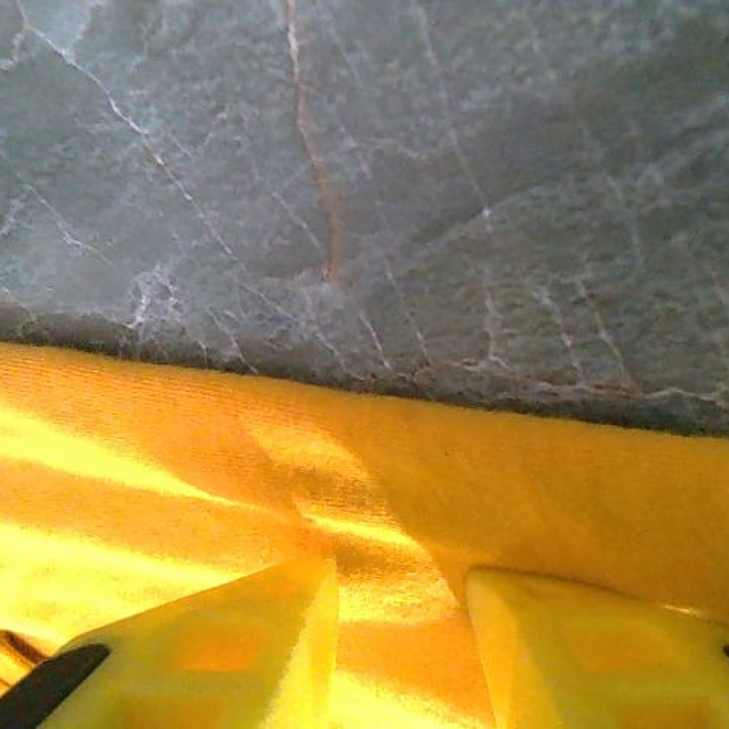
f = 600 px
Depth aside, aligning with the orange cloth seen at (99, 489) needs a move of 5.7 centimeters left and 0.5 centimeters up.
Ignoring sideways offset, the orange cloth seen at (99, 489) is ahead of the fingertips along the approach axis by 1.6 centimeters.
